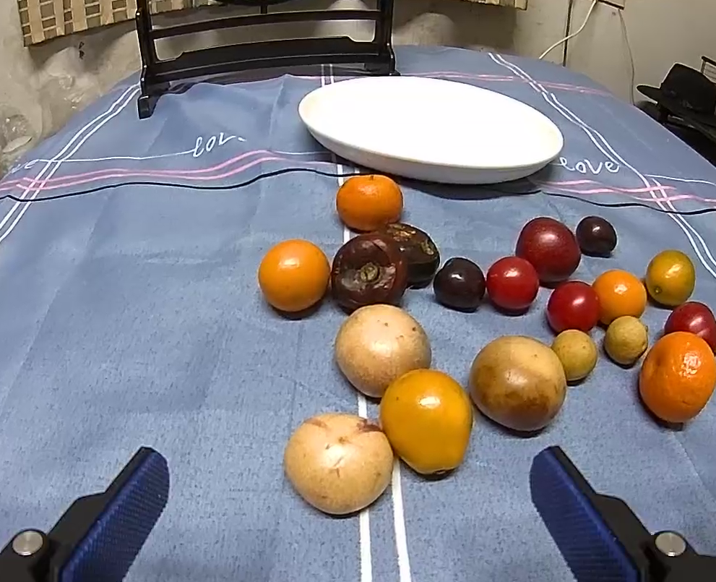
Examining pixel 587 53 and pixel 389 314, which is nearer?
pixel 389 314

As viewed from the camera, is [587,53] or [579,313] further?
[587,53]

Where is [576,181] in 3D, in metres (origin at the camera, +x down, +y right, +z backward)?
(-0.104, 0.203, -0.371)

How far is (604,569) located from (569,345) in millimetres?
149

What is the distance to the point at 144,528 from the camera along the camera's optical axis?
0.085 m

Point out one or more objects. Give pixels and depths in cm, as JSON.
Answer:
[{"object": "blue tablecloth", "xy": [58, 334], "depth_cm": 21.8}, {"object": "empty white oval plate", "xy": [430, 127], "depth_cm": 43.7}, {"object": "tan round fruit", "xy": [339, 463], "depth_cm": 14.8}, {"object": "yellow-orange fruit", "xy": [425, 420], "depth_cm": 15.8}]

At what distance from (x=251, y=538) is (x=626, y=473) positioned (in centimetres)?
16.4

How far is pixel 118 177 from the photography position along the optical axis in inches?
13.78

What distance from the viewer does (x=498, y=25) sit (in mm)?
1098

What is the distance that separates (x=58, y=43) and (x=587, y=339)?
1512 mm

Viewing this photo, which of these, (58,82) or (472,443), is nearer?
(472,443)

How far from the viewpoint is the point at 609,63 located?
45.28 inches

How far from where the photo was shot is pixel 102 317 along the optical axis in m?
0.230

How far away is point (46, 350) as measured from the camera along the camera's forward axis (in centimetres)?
20.9

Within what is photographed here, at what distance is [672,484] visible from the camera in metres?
0.156

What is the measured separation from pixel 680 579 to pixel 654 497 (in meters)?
0.138

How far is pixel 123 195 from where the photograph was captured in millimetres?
329

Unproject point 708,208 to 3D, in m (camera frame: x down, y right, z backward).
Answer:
(-0.092, 0.360, -0.347)
